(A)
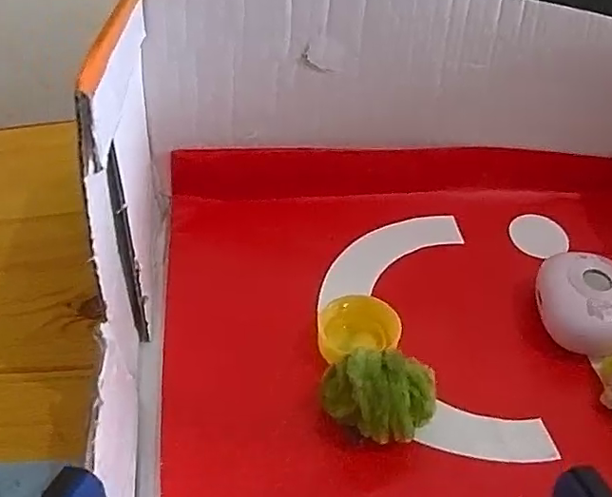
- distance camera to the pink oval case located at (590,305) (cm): 21.1
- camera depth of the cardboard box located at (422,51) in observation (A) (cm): 25.0
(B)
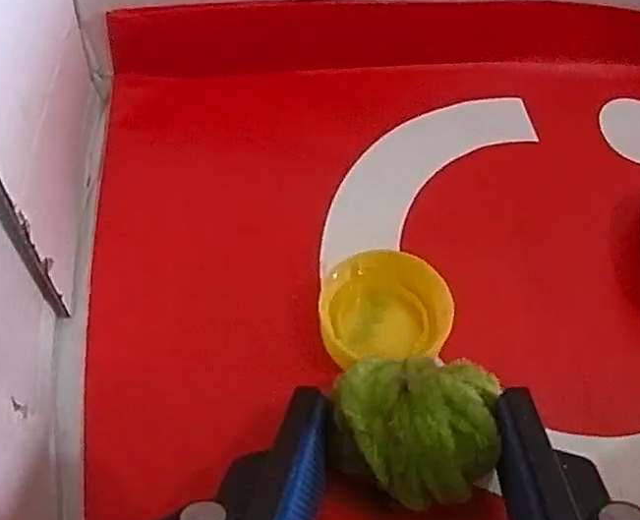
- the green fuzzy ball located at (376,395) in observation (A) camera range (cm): 17.2
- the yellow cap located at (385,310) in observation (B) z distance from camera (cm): 14.0
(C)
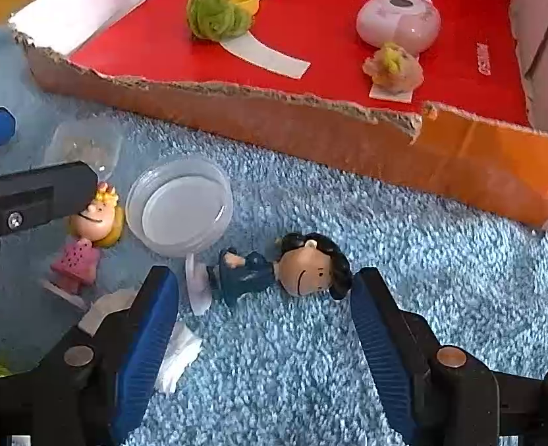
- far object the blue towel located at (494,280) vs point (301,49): point (301,49)
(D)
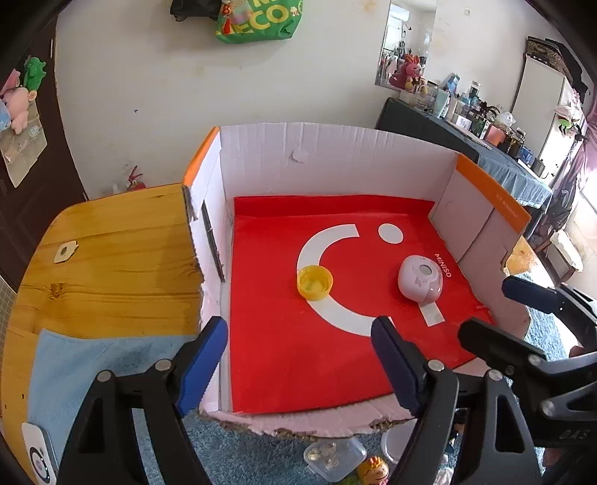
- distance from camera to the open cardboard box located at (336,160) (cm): 22.0
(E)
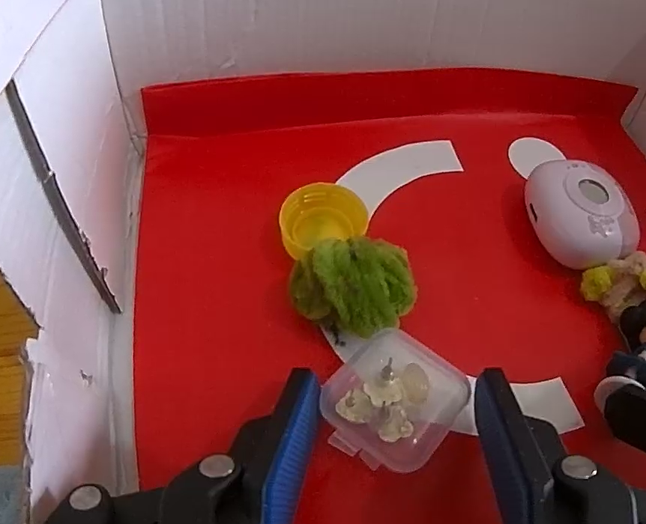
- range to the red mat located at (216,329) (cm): 14.4
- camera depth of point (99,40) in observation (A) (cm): 15.6
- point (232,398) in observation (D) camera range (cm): 12.9
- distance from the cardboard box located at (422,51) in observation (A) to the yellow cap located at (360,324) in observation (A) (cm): 12.7
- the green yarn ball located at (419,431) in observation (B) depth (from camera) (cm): 10.4
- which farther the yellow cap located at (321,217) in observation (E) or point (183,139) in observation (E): point (183,139) in observation (E)
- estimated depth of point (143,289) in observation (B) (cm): 14.8
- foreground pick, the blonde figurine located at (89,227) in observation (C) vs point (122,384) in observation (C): point (122,384) in observation (C)
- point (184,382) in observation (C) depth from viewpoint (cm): 12.3
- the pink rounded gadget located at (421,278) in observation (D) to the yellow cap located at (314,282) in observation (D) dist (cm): 9.7
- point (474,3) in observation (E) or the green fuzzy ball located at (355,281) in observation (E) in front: green fuzzy ball located at (355,281) in observation (E)
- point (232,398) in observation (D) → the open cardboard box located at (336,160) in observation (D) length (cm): 23.1
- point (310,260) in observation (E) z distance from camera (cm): 13.2
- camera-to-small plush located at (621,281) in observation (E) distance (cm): 14.3
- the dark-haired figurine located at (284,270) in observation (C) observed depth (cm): 12.9
